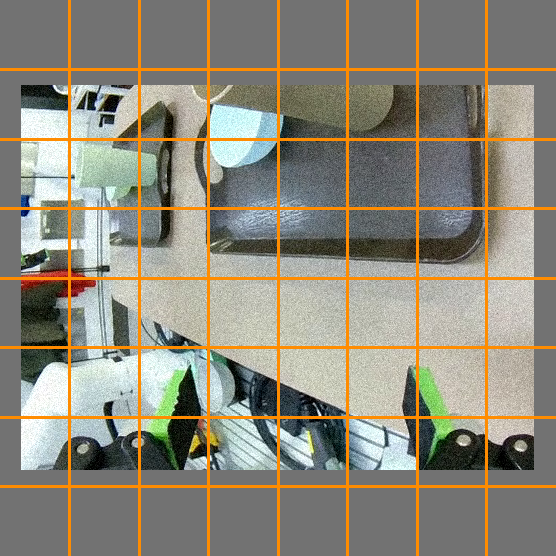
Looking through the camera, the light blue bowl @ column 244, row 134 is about thirty-nine centimetres away.
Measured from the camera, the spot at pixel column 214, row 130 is forty-four centimetres away.
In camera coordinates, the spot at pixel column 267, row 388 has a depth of seventy-one centimetres.
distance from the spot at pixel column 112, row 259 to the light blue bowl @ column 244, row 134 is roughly eighty-one centimetres
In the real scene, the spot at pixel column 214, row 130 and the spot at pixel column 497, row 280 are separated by thirty-six centimetres, point to point.
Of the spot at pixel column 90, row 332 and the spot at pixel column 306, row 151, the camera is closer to the spot at pixel column 306, row 151.
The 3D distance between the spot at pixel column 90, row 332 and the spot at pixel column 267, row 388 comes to four hundred centimetres.
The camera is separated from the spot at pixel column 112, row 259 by one hundred six centimetres.
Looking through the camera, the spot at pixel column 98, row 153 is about sixty-four centimetres away.
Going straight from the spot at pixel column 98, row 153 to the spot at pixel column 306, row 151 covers forty-five centimetres.
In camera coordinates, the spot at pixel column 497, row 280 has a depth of twenty-five centimetres.
